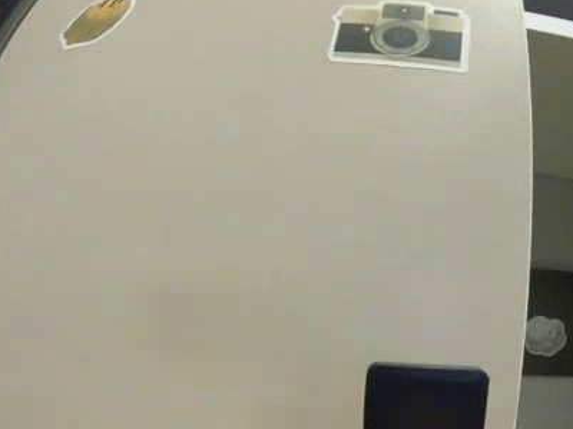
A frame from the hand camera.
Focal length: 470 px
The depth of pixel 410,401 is 10 centimeters.
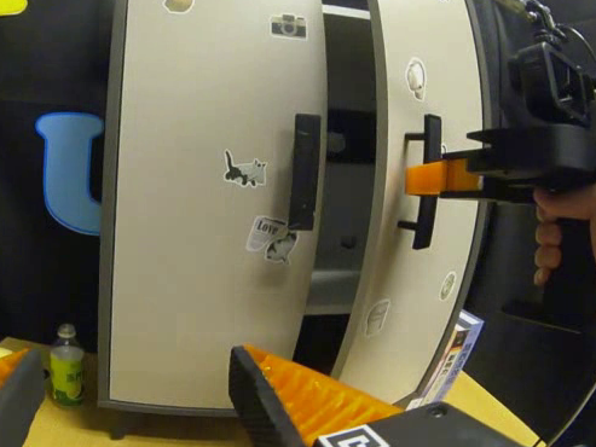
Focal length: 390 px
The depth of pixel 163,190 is 44 centimeters.
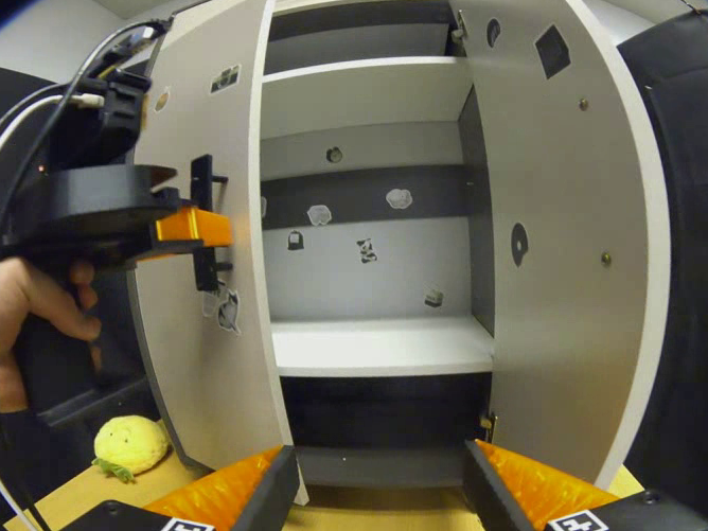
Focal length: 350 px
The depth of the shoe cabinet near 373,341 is 50 centimeters.
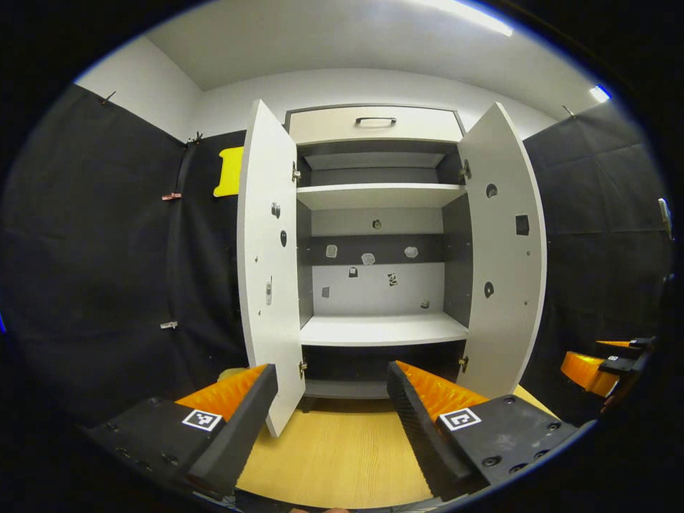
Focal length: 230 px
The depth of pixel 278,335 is 42 centimeters.
